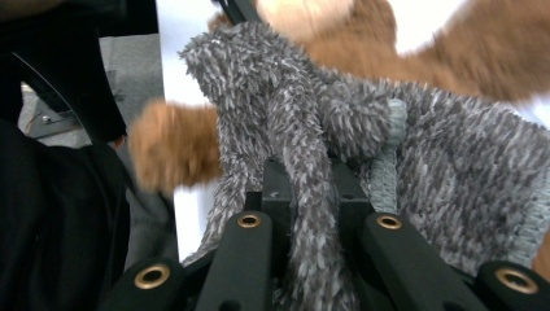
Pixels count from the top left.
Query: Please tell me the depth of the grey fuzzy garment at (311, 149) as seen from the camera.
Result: about 8.8 centimeters
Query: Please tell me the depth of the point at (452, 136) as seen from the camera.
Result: about 10.8 centimeters
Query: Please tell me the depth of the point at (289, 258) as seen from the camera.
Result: about 7.4 centimeters
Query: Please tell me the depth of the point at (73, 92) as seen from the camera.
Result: about 42.8 centimeters
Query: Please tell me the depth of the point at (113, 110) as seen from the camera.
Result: about 48.5 centimeters
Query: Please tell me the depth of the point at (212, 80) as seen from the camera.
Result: about 11.5 centimeters
